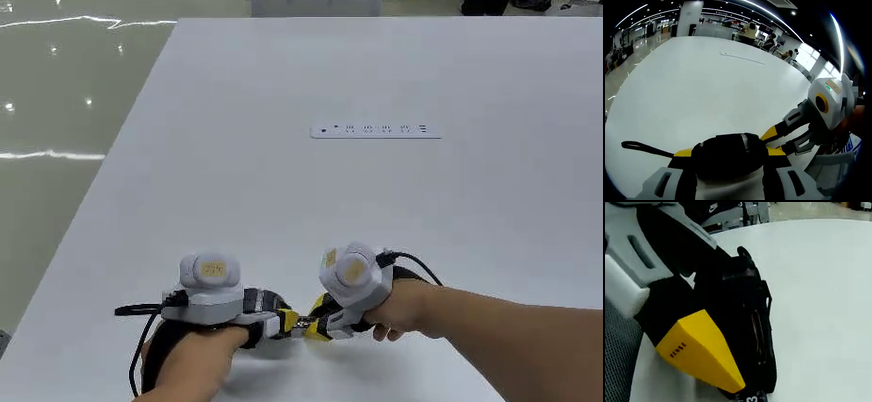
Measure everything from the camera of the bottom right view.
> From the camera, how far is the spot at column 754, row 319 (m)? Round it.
0.10 metres or so.
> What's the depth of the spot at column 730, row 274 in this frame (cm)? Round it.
The spot at column 730, row 274 sits about 11 centimetres away.
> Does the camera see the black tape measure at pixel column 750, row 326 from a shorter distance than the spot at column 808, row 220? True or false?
True
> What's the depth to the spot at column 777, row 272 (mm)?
253 millimetres from the camera.
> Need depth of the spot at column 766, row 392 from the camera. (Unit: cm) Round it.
I'd estimate 12 centimetres.
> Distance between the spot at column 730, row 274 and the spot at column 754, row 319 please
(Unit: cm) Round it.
About 3 centimetres.
